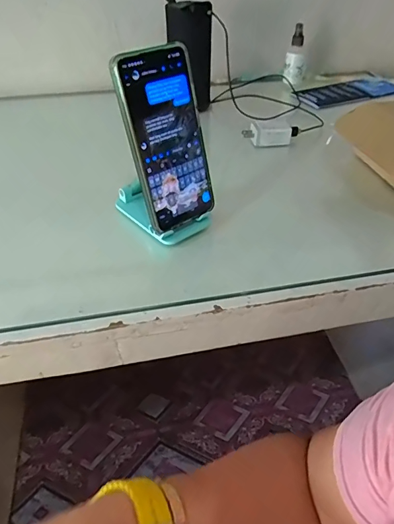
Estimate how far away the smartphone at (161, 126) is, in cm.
39.2
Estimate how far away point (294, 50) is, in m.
0.767
